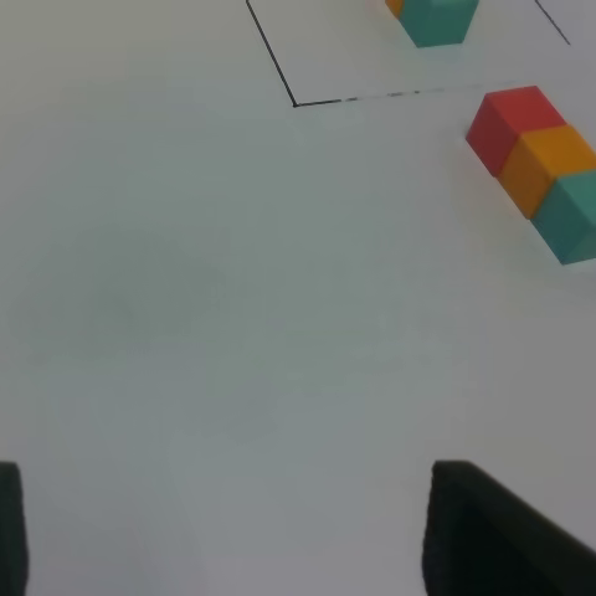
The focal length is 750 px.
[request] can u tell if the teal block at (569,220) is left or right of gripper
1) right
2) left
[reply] 1
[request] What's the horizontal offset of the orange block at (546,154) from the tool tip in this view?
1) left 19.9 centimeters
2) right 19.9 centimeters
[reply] 2
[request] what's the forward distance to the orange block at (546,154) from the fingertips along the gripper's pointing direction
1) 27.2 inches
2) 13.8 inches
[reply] 2
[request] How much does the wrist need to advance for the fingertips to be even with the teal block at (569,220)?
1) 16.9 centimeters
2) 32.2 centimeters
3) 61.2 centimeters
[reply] 2
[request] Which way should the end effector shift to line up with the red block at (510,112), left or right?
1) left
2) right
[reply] 2
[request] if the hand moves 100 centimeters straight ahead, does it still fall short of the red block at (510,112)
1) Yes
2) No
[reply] 2
